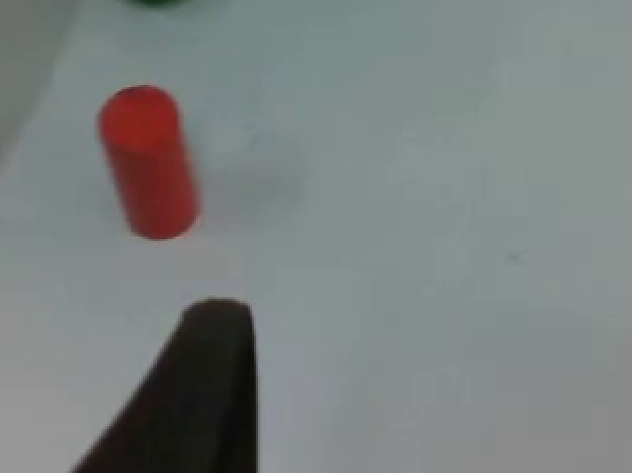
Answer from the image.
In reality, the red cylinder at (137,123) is twenty-six millimetres wide.
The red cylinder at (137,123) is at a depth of four hundred thirteen millimetres.
